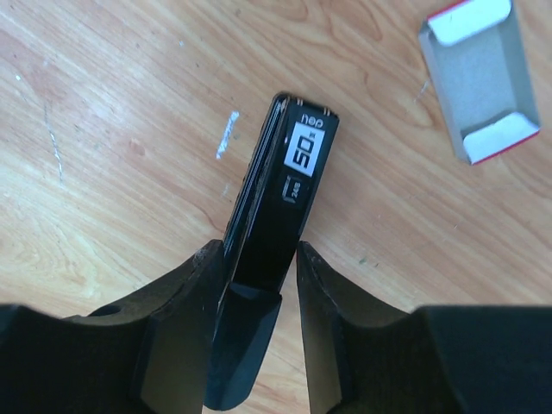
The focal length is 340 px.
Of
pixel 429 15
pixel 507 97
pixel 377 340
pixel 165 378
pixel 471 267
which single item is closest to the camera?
pixel 377 340

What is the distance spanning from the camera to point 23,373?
0.115ft

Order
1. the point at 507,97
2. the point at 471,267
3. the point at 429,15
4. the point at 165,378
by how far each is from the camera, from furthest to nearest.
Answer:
the point at 471,267
the point at 507,97
the point at 429,15
the point at 165,378

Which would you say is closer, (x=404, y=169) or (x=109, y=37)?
(x=109, y=37)

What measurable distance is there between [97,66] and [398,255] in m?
0.192

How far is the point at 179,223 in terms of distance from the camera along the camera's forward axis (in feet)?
0.623

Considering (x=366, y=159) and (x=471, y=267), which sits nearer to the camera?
(x=366, y=159)

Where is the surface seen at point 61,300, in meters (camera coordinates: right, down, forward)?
(-0.130, 0.059, 0.204)

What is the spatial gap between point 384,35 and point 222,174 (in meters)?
0.106

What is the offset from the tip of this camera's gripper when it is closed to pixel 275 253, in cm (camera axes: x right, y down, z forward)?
(0.7, 0.2, -0.2)

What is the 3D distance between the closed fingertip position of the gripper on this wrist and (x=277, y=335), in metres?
0.095

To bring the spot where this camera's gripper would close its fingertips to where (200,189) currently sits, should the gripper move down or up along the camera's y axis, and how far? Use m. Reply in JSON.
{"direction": "up", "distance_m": 0.028}

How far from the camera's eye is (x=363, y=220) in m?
0.193

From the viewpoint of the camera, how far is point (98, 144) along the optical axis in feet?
0.571

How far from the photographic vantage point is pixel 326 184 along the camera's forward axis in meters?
0.185

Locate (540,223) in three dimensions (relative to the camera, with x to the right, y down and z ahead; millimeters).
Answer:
(159, 11, 197)

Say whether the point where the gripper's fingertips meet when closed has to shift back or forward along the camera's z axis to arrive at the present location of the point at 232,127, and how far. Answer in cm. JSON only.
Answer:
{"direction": "forward", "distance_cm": 2.4}

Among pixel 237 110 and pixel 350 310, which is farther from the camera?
pixel 237 110

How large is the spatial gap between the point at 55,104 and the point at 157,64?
0.184 ft

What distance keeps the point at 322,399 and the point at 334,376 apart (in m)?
0.023

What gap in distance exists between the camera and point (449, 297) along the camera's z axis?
21.2 cm

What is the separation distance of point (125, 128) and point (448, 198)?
18.0cm

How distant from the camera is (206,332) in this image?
112mm

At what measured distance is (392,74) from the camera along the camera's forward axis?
0.167 metres

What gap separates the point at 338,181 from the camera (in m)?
0.185

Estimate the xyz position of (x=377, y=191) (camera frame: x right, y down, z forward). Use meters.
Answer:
(0.058, -0.007, 0.188)

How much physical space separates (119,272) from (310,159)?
13.5 centimetres
